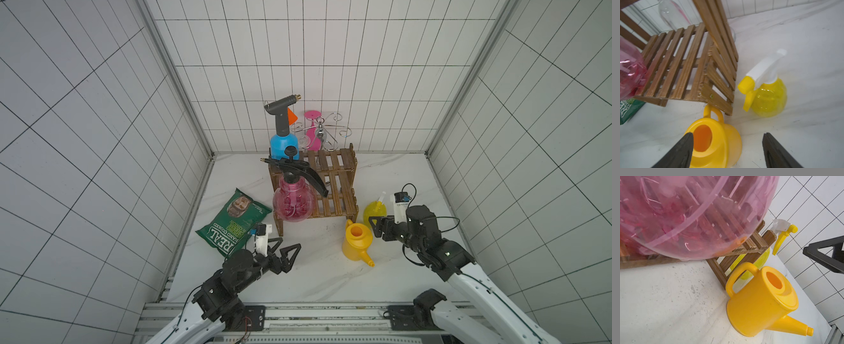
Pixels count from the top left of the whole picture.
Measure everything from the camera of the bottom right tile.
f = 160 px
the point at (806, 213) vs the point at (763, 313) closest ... The point at (763, 313).
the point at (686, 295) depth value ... 11.8 in.
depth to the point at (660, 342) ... 8.6 in.
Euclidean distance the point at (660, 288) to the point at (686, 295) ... 2.1 in.
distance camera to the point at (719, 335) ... 11.6 in.
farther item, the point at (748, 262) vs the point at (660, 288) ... The point at (748, 262).
